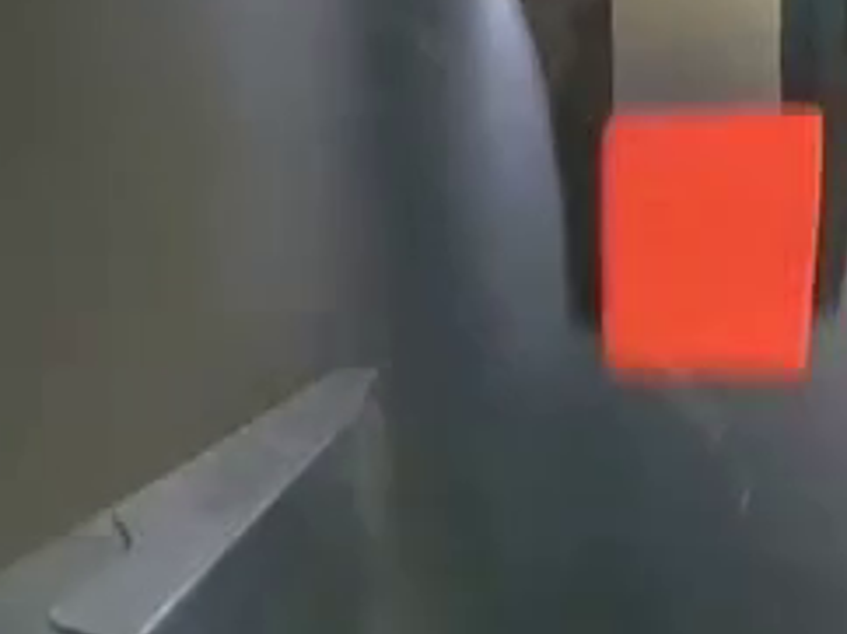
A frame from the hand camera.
### I want to know how far the red block located at x=712, y=236 is from the camera. [inches] Number only.
6.3

### For the red block located at x=712, y=236, is its width over 2in?
No

